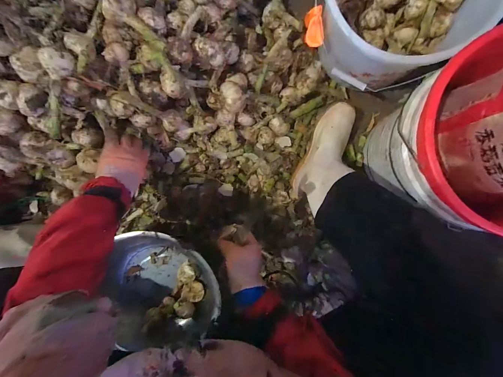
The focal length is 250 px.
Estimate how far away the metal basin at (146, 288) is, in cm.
60.2
